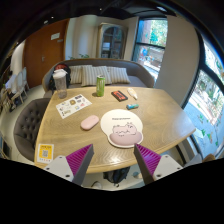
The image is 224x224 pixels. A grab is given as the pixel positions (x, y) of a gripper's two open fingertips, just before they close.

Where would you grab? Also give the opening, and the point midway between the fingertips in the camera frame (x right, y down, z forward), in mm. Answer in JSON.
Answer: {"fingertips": [[126, 104], [129, 111]], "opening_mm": 68, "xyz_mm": [102, -26, 557]}

